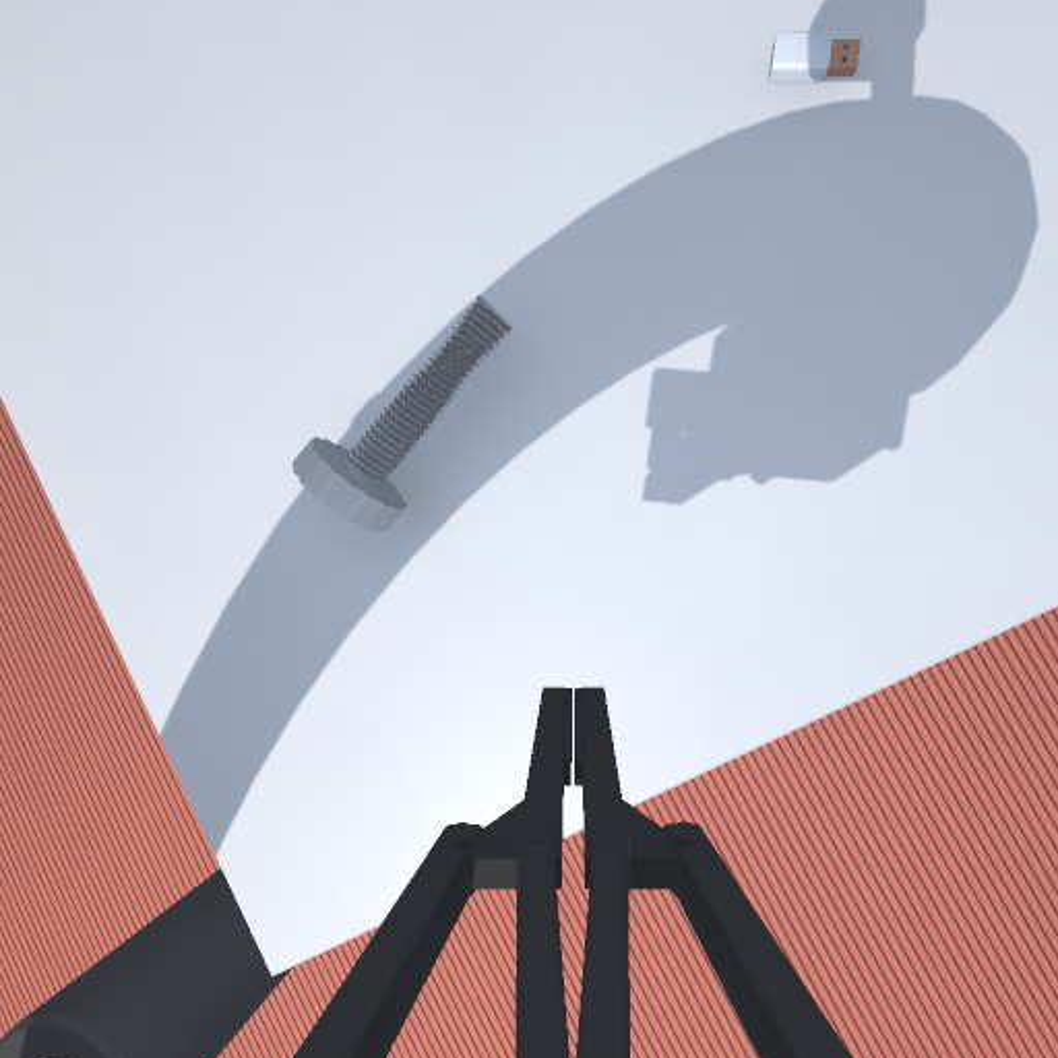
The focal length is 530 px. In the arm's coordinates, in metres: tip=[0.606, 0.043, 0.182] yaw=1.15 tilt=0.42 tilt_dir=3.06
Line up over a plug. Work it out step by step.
Plug: at (811, 56)
Spot straight below the gripper: (602, 639)
Error right in the picture ~ 0.088 m
Error up in the picture ~ 0.247 m
Picture right, in the arm's axes = (cos(yaw), sin(yaw)) = (cos(1.15), sin(1.15)) = (0.408, 0.913)
Picture up, in the arm's axes = (-sin(yaw), cos(yaw)) = (-0.913, 0.408)
Move = error right * picture right + error up * picture up = 0.088 * (0.408, 0.913) + 0.247 * (-0.913, 0.408) = (-0.190, 0.181) m
Target = tip + move = (0.606, 0.043) + (-0.190, 0.181) = (0.416, 0.224) m
Length of the move = sqrt((-0.190)**2 + 0.181**2) = 0.262 m
Lined up to begin with (within 0.02 m)? 0.262 >= 0.02, so no
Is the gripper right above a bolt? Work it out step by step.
Bolt: at (397, 428)
Spot straight below the gripper: (602, 639)
Error right in the picture ~ -0.084 m
Error up in the picture ~ 0.093 m
Picture right, in the arm's axes = (cos(yaw), sin(yaw)) = (cos(1.15), sin(1.15)) = (0.408, 0.913)
Picture up, in the arm's axes = (-sin(yaw), cos(yaw)) = (-0.913, 0.408)
Move = error right * picture right + error up * picture up = -0.084 * (0.408, 0.913) + 0.093 * (-0.913, 0.408) = (-0.119, -0.039) m
Target = tip + move = (0.606, 0.043) + (-0.119, -0.039) = (0.487, 0.004) m
Length of the move = sqrt((-0.119)**2 + (-0.039)**2) = 0.125 m
Lined up (within 0.02 m)? 0.125 >= 0.02, so no
